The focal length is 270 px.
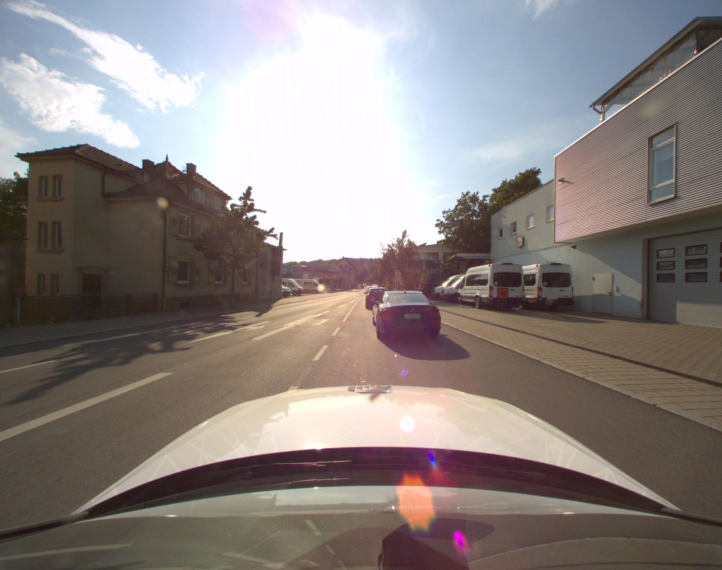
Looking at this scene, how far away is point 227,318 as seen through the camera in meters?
13.6

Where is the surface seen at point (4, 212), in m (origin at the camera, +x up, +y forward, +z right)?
(5.76, 22.31, -29.87)

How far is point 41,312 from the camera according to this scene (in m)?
14.5

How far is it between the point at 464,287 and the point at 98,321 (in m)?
20.6

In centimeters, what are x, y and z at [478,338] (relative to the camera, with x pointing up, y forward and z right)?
(-152, 755, 315)

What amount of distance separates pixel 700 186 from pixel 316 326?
13.9 m

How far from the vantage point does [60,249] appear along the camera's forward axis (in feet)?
47.6

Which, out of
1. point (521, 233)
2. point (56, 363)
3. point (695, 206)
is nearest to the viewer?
point (56, 363)

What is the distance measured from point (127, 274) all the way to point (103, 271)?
4.27ft

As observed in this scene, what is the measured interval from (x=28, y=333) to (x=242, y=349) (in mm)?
8357

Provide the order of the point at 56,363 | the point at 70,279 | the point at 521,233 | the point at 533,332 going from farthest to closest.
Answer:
the point at 521,233
the point at 70,279
the point at 533,332
the point at 56,363

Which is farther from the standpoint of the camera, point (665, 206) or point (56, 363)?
point (665, 206)

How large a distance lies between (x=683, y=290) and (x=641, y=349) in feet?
25.8

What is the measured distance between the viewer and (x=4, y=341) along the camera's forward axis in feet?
25.7

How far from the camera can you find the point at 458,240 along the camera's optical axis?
29164 mm

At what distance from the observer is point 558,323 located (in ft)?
32.9

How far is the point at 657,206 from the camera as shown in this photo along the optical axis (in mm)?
10251

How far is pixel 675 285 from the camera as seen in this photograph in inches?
427

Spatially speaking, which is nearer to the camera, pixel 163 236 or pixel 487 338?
pixel 487 338

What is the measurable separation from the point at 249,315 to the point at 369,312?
667 centimetres

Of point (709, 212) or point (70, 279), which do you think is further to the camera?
point (70, 279)

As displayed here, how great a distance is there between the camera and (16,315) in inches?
381

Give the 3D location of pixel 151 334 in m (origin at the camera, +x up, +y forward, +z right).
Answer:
(-1.74, 9.39, -7.45)
